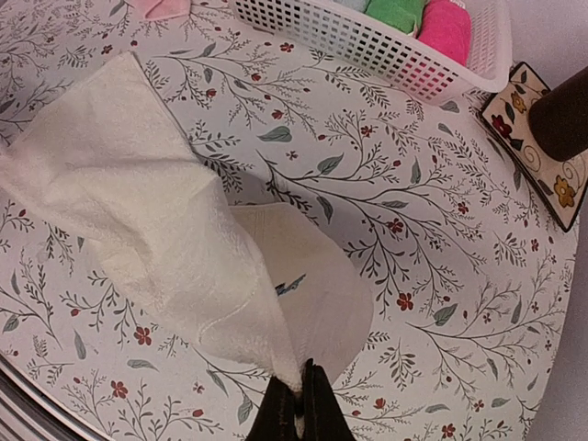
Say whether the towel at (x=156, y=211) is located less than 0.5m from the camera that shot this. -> Yes.
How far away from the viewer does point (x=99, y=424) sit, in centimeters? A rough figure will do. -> 22
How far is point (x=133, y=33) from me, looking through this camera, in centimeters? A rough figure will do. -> 32
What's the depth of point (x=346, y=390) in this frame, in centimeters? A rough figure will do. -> 26
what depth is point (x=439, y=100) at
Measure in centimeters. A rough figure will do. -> 32
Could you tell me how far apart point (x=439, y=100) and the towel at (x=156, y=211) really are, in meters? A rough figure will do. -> 0.32
